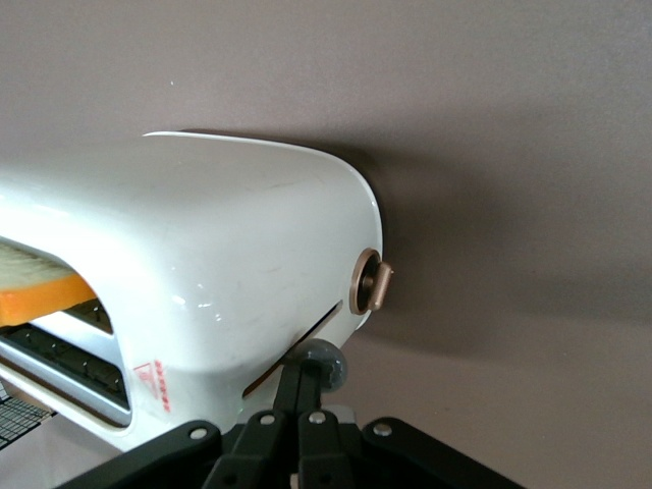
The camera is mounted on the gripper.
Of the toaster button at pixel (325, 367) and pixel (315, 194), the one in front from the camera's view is the toaster button at pixel (325, 367).
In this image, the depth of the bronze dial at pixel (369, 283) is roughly 22.6cm.
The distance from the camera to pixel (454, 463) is 8.9cm.
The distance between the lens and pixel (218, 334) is 13.6cm.
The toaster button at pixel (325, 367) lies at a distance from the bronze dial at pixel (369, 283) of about 7.9cm.
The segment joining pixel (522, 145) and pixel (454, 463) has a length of 17.2cm.
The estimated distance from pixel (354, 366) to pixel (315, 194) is 16.5cm.
